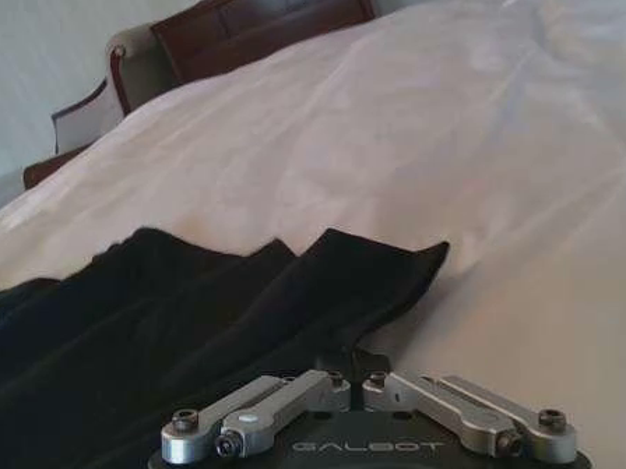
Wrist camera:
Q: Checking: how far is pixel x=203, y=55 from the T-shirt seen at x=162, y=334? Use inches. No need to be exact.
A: Estimated: 115 in.
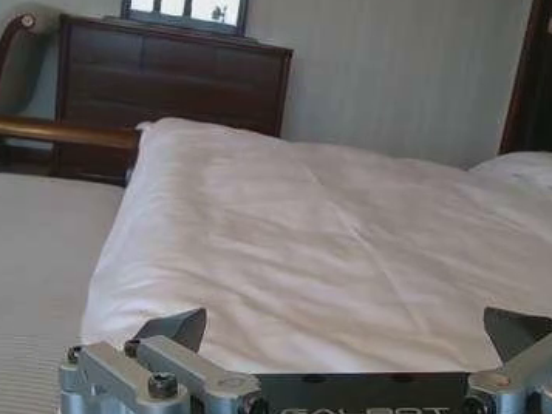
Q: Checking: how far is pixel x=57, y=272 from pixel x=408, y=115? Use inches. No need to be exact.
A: Estimated: 122 in.
